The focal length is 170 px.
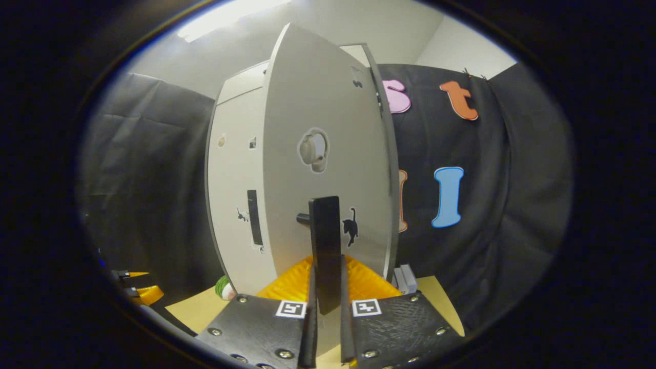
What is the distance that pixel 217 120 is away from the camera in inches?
5.75

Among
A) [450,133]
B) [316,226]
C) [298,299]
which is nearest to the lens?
[298,299]

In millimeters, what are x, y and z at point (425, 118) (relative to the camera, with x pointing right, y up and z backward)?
(363, 298, -487)

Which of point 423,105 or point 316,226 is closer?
point 316,226

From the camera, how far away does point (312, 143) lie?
0.147 metres

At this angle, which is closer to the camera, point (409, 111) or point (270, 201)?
point (270, 201)

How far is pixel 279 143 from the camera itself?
12.2cm

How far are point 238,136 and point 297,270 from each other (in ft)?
0.455

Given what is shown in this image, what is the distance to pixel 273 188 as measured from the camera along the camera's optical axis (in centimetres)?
12.0

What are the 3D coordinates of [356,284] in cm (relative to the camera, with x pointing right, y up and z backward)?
(1.8, -7.0, -8.8)

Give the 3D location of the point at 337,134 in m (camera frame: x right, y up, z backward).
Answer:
(0.009, 0.068, -0.171)

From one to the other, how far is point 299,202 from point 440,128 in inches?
24.31

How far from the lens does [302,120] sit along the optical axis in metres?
0.138

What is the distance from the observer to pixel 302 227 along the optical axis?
0.442 ft

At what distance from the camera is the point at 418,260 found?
0.547 metres

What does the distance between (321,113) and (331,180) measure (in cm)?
8.0

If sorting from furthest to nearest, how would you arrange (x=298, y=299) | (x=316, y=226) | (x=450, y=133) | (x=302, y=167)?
(x=450, y=133)
(x=302, y=167)
(x=316, y=226)
(x=298, y=299)

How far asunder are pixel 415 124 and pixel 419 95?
15.9 cm

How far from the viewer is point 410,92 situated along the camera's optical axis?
19.41 inches

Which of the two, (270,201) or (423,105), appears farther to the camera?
(423,105)

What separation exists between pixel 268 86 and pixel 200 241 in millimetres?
762

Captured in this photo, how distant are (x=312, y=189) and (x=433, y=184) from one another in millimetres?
533

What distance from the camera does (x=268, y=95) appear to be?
0.112 m
